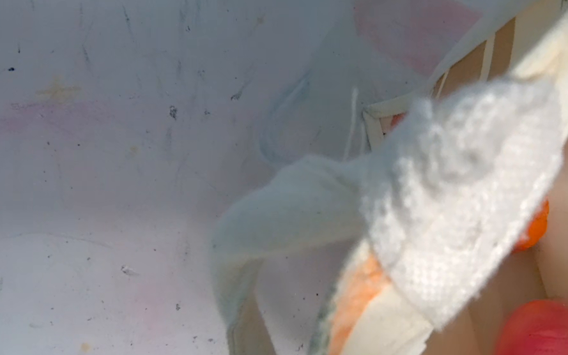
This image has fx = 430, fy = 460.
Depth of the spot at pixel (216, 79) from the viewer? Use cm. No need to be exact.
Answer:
roughly 33cm
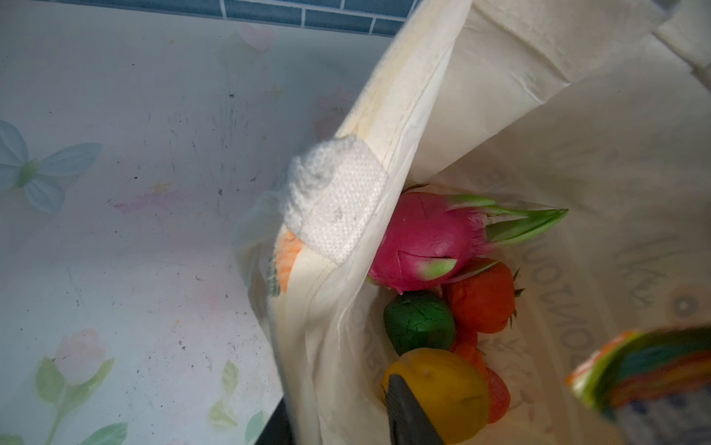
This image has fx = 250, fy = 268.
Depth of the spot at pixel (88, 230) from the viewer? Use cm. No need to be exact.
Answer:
roughly 27cm
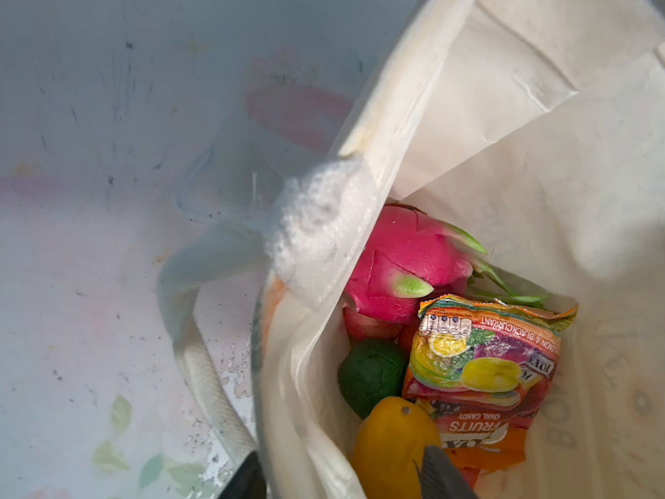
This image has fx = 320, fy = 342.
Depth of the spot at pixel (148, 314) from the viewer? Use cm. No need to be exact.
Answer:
roughly 31cm
